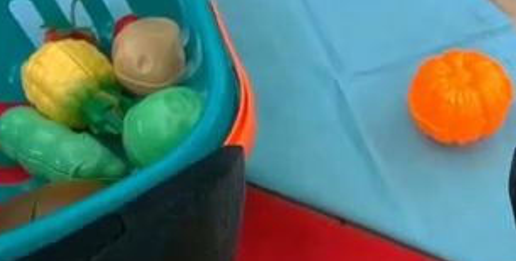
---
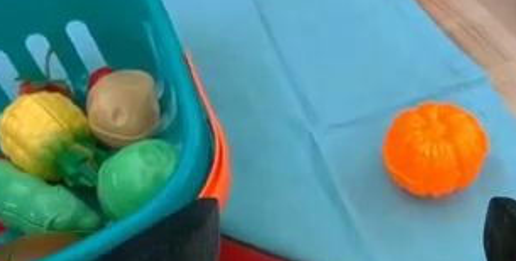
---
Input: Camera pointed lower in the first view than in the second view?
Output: yes
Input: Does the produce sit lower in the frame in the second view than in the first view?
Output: yes
